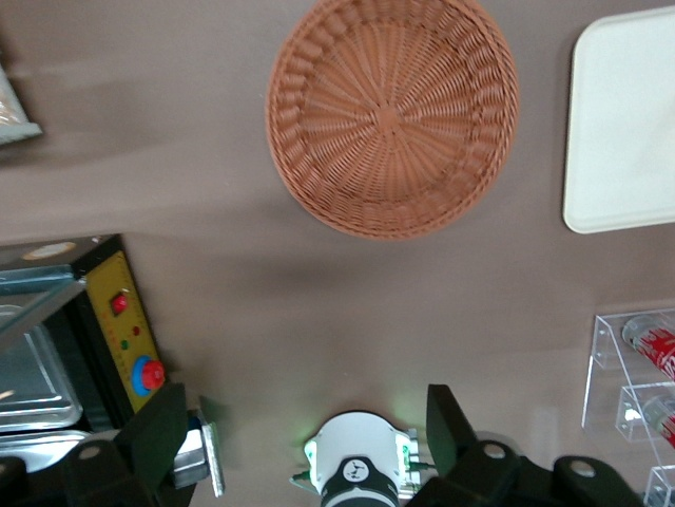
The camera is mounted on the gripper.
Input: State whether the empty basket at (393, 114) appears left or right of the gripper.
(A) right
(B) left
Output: A
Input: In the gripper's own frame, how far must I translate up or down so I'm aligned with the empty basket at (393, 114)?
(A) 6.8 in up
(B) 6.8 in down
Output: A
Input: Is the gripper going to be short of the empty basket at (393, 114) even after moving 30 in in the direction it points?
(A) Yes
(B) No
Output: B
